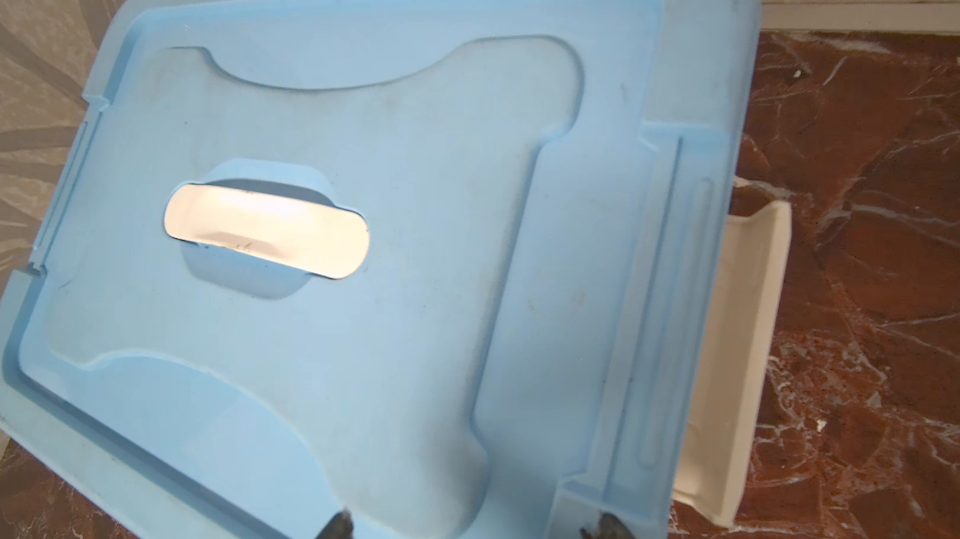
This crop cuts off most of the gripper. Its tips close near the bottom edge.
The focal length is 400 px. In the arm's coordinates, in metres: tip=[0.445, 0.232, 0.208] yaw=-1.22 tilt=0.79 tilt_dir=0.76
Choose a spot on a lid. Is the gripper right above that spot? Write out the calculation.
Lid: at (344, 345)
Where the gripper would land: (494, 508)
Error right in the picture ≈ -0.054 m
Error up in the picture ≈ 0.047 m
Picture right, in the arm's axes = (cos(yaw), sin(yaw)) = (cos(-1.22), sin(-1.22)) = (0.344, -0.939)
Picture up, in the arm's axes = (-sin(yaw), cos(yaw)) = (0.939, 0.344)
Move = error right × picture right + error up × picture up = -0.054 × (0.344, -0.939) + 0.047 × (0.939, 0.344) = (0.026, 0.067) m
Goal = tip + move = (0.445, 0.232) + (0.026, 0.067) = (0.471, 0.299) m
Distance to move = √(0.026² + 0.067²) = 0.072 m
Lined up (within 0.02 m)? 0.072 ≥ 0.02, so no
